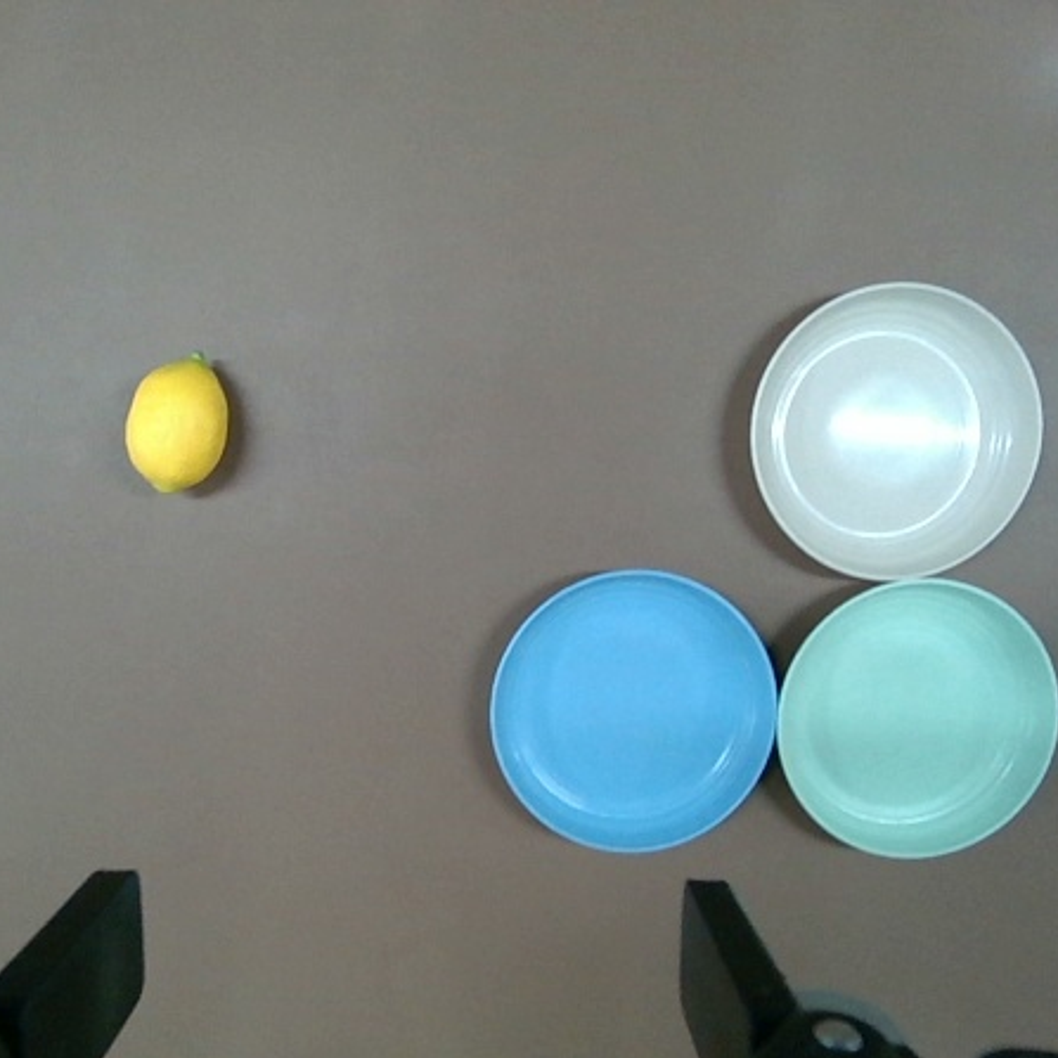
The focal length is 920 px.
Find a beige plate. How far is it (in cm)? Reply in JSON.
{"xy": [900, 427], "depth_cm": 62.8}
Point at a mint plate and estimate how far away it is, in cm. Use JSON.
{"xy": [919, 718], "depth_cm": 64.8}
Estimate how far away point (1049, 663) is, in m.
0.630
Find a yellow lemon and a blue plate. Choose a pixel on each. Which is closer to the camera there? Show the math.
Yellow lemon: pixel (178, 427), depth ≈ 57.3 cm
Blue plate: pixel (635, 708), depth ≈ 64.8 cm
Comparison: 57.3 < 64.8
Closer to the camera: yellow lemon
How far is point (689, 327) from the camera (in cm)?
62.8
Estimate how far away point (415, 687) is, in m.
0.652
